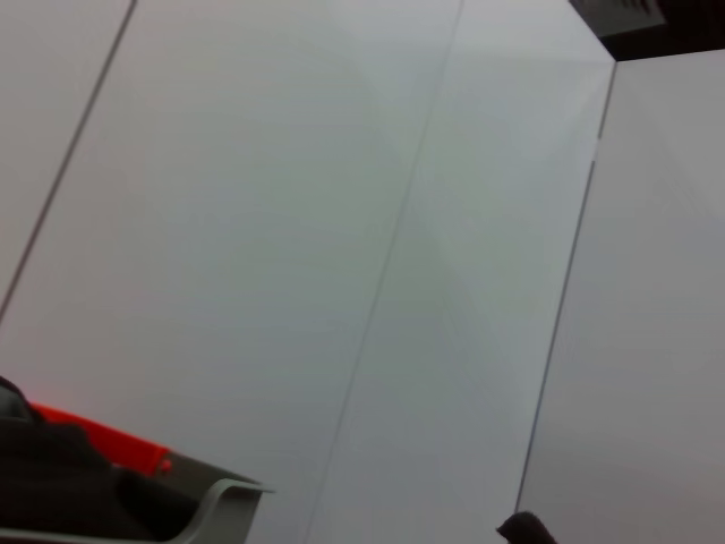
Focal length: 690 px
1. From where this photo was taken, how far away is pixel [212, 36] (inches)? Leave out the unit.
25.7
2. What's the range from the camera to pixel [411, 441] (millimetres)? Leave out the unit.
870
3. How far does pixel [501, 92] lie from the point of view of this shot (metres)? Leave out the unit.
0.989
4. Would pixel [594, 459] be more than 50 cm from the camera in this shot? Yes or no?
Yes
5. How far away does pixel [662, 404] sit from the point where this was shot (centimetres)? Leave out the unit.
96.2
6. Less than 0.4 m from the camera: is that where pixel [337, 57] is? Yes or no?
No
